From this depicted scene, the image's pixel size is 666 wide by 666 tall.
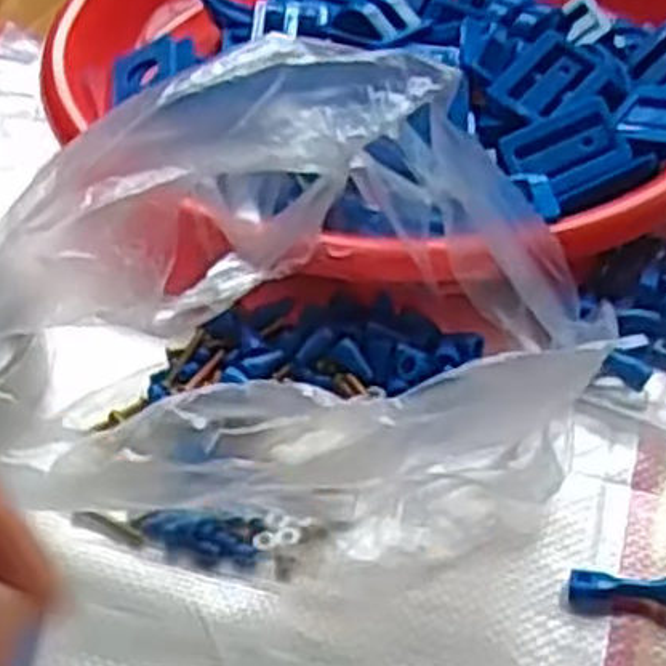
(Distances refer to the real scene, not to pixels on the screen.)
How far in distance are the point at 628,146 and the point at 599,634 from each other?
0.203m

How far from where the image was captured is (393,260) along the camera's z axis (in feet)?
1.343

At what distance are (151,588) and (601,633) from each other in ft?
0.438

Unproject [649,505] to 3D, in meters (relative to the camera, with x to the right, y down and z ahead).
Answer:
(0.101, 0.055, 0.382)

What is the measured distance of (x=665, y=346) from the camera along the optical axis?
0.423m

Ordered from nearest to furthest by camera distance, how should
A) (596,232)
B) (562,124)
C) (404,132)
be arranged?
(404,132) → (596,232) → (562,124)

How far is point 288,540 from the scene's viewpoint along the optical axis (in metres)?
0.366

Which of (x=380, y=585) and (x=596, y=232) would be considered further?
(x=596, y=232)

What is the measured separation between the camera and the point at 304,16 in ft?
1.808

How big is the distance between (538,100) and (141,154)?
0.654ft

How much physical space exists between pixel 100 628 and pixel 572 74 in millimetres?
300

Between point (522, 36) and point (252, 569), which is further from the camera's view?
point (522, 36)

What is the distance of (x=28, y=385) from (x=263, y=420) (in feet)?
0.382

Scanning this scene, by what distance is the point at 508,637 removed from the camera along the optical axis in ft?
1.134

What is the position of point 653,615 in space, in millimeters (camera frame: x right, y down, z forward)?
(95, 83, 351)

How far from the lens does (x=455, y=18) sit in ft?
1.794

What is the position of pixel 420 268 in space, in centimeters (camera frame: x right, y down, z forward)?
(3.0, -2.2, 40.9)

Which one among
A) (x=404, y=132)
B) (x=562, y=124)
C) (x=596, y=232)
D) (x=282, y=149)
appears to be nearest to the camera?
(x=282, y=149)

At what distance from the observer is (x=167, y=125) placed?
1.185 ft

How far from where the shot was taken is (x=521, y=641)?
34.5cm

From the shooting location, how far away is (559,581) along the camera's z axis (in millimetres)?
359

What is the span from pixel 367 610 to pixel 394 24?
282mm

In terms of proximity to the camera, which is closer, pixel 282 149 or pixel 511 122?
pixel 282 149
